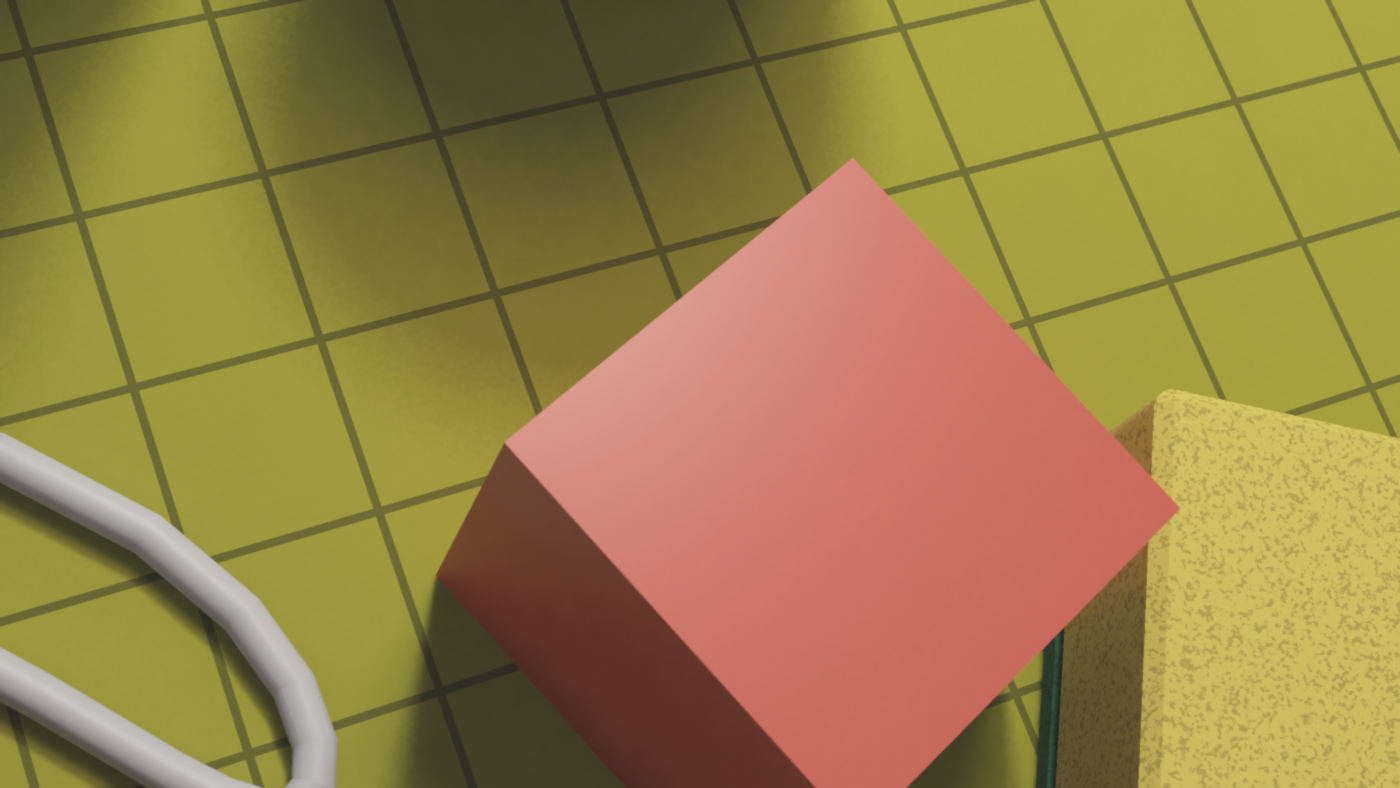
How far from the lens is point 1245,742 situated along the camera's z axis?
25.9 centimetres

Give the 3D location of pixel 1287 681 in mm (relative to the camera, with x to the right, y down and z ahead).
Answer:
(75, 37, 264)

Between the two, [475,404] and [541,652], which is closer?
[541,652]

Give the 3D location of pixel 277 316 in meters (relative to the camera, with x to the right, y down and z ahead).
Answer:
(-0.058, -0.011, 0.284)

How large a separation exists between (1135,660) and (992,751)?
0.108 ft

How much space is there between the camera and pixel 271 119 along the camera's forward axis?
0.294m

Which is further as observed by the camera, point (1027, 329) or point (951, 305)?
point (1027, 329)

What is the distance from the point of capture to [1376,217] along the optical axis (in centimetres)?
33.7

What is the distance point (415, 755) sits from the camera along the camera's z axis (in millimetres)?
269

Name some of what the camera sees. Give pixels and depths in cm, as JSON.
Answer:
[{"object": "cube", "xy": [800, 516], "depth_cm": 23.2}]

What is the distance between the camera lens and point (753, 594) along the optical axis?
0.745 feet

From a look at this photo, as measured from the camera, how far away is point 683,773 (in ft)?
0.827

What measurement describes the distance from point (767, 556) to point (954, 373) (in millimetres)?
33

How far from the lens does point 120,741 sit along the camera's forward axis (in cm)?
25.5

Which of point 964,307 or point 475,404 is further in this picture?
point 475,404

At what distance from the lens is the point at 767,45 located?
31.9cm

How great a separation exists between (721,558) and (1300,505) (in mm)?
89

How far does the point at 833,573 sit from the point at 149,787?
0.092 metres
